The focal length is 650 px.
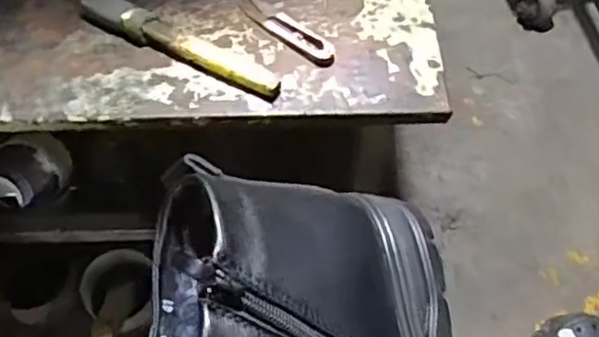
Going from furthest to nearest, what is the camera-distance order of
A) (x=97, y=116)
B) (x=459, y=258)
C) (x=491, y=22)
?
(x=491, y=22), (x=459, y=258), (x=97, y=116)

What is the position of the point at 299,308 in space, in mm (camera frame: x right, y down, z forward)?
(0, 58, 270)

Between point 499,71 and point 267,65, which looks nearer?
point 267,65

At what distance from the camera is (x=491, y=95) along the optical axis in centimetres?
98.8

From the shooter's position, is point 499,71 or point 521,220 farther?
point 499,71

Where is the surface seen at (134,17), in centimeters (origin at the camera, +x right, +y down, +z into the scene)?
(-13.6, -12.5, 53.6)

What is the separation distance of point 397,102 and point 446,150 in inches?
16.76

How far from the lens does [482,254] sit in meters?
0.869

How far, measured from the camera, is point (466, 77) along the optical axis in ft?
3.312

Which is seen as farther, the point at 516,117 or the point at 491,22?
the point at 491,22

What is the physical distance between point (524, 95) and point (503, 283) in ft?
0.991

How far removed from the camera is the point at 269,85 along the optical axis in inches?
19.83

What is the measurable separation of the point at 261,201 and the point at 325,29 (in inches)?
11.51

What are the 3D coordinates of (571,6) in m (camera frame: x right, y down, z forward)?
(0.458, -0.274, 1.070)

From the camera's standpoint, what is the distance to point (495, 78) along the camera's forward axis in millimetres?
1007

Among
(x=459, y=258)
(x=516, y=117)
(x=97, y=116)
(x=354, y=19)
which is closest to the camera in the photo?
(x=97, y=116)

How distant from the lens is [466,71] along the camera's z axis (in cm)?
101.4

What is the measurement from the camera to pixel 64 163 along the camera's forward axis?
2.612ft

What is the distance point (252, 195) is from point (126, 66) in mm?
275

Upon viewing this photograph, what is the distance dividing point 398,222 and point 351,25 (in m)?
0.265

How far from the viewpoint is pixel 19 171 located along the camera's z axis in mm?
760

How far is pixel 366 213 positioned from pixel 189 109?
0.734 feet

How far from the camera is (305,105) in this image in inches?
20.05
